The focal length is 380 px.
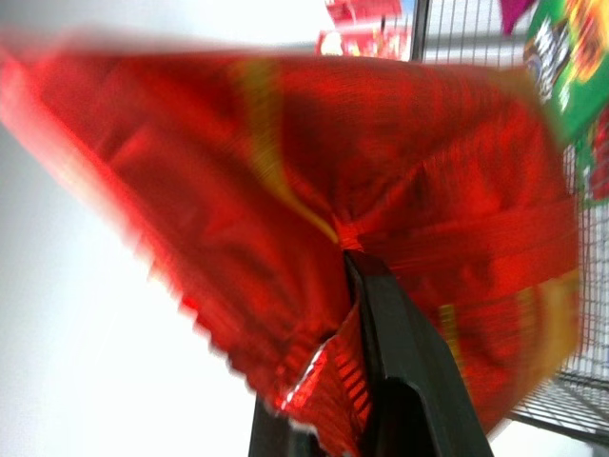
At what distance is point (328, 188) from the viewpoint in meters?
0.095

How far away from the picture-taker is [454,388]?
62 millimetres

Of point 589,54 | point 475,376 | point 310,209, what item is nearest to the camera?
point 310,209

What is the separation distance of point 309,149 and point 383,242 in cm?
3.5

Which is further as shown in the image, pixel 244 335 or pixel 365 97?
pixel 365 97

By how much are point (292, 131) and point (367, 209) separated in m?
0.032

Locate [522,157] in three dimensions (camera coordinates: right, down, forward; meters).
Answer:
(0.070, -0.023, 0.120)

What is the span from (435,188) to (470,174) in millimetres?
12

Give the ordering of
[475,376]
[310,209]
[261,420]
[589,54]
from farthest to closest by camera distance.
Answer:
[589,54] > [475,376] > [310,209] > [261,420]

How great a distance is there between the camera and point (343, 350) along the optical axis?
0.064m

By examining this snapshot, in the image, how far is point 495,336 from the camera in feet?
0.348

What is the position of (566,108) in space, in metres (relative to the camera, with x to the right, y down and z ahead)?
(0.189, -0.088, 0.268)

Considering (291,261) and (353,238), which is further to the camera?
(353,238)

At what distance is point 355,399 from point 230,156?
5.0 centimetres

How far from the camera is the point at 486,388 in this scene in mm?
105

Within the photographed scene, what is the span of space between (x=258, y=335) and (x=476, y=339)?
0.227ft

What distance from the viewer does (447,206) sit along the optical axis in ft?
0.356

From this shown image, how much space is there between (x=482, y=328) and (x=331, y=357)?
6.2 cm

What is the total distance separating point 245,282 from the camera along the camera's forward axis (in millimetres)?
68

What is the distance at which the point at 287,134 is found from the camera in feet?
0.276

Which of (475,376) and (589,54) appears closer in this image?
(475,376)

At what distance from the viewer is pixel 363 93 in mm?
92

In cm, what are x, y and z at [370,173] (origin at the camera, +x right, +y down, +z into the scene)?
(1.8, -1.5, 10.1)
